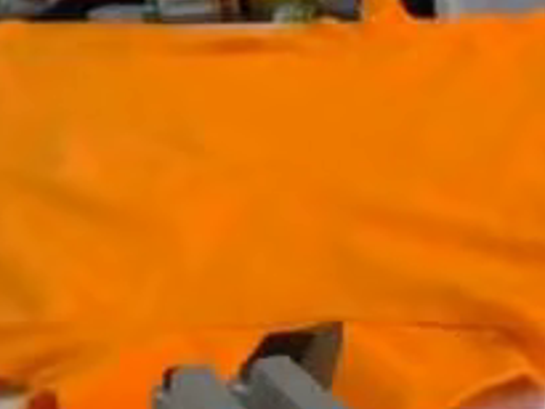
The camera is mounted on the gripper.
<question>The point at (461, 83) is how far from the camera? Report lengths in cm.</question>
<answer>~55.5 centimeters</answer>
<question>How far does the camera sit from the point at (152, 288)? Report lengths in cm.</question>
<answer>~40.1 centimeters</answer>
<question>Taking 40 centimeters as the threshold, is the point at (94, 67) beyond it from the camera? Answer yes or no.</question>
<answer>Yes</answer>
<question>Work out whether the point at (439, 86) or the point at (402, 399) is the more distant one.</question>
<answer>The point at (439, 86)</answer>
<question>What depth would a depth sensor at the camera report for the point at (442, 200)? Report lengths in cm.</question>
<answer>~42.0 centimeters</answer>
